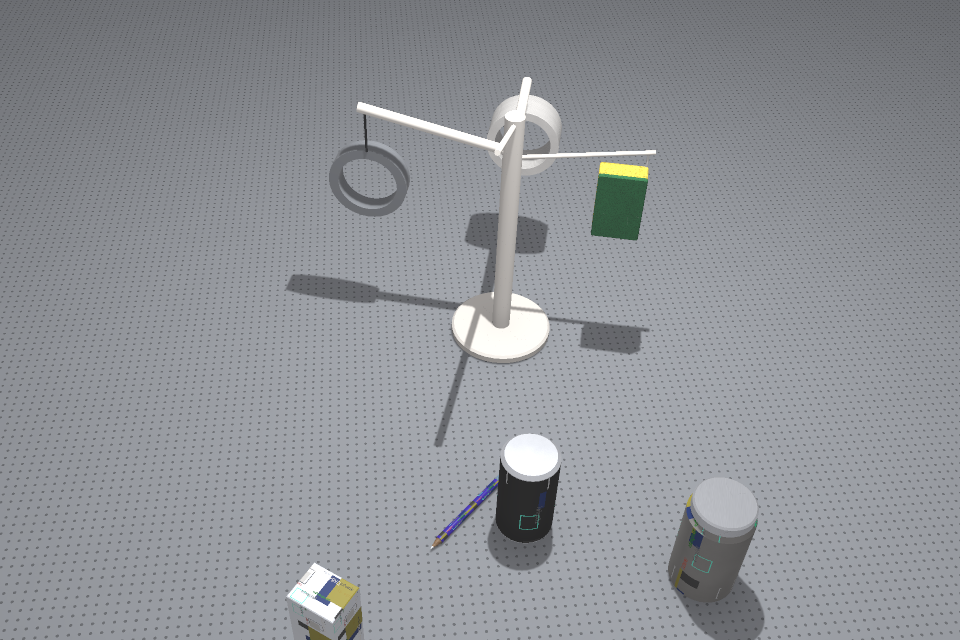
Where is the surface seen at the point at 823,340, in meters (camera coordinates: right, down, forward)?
(0.487, 0.029, 1.353)

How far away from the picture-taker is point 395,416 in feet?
4.00

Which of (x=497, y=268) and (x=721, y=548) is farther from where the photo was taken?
(x=497, y=268)

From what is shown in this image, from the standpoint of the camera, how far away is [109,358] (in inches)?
50.25

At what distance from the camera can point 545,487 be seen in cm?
101.8

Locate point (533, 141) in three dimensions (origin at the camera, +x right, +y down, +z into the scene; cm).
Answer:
(9.6, -32.0, 170.9)

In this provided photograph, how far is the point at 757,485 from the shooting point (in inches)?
45.64

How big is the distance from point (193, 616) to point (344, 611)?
0.27 m

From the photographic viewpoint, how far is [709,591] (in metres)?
1.02

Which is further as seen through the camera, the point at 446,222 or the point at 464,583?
the point at 446,222

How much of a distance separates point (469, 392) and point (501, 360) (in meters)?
0.07

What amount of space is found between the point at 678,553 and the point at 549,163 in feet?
1.82

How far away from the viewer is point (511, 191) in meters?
1.17

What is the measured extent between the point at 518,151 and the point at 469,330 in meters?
0.29

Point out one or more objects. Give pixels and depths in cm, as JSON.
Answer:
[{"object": "jar", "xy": [713, 539], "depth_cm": 95.9}]

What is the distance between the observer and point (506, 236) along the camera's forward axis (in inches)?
47.90

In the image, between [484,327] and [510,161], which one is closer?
[510,161]

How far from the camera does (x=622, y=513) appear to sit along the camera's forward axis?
1.12 m
